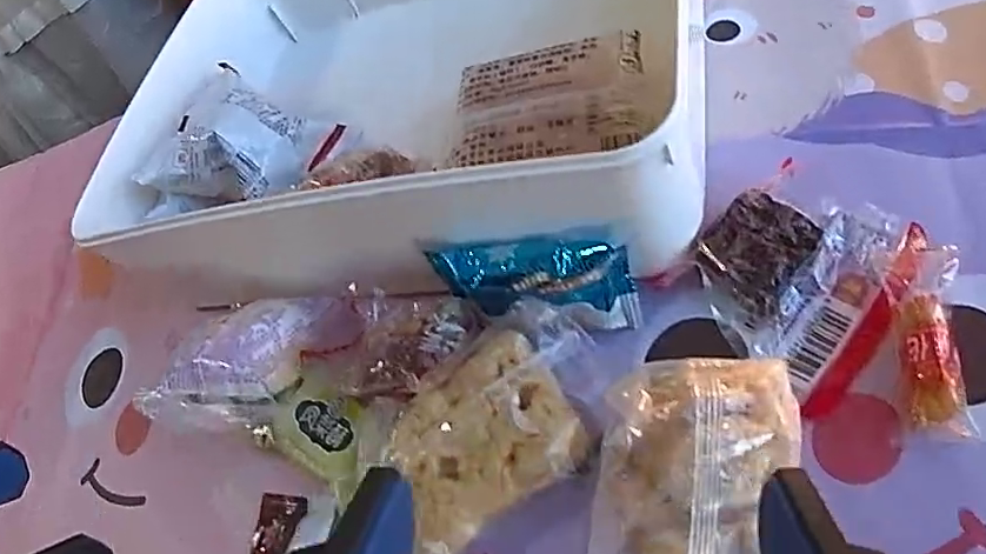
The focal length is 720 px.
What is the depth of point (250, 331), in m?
0.275
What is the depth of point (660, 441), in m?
0.209
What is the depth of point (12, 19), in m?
1.176
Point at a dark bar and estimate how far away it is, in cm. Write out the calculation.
Position in the image: (757, 241)
Edges: (713, 222), (792, 278)
Size in the image = √((792 − 713)² + (278 − 222)²) = 97 px
True size ≈ 3.8 cm
Distance from the camera = focal length × true size / size in the image = 720 × 3.8 / 97 = 28.2 cm
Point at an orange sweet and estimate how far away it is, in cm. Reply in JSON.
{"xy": [924, 352], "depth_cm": 22.4}
